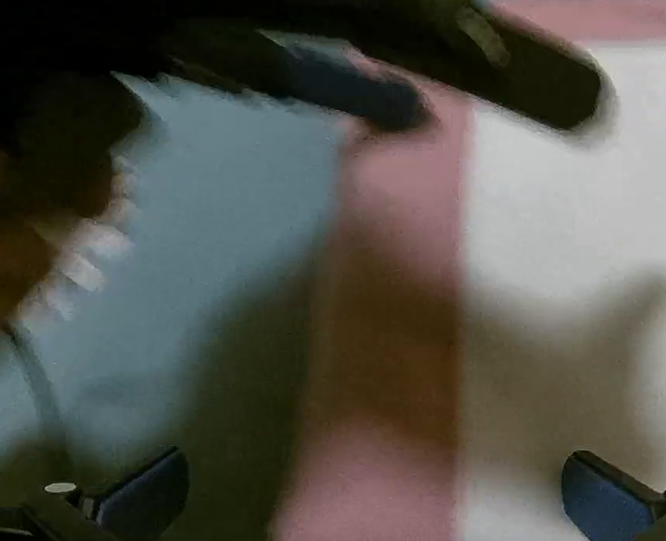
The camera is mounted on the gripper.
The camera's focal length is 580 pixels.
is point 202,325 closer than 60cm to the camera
Yes
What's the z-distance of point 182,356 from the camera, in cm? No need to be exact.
Approximately 25cm
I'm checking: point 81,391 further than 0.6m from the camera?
No
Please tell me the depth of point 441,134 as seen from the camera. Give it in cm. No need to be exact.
Approximately 19cm
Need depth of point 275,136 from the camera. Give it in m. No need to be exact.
Approximately 0.32m
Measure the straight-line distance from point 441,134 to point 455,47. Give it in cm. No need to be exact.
Approximately 10cm
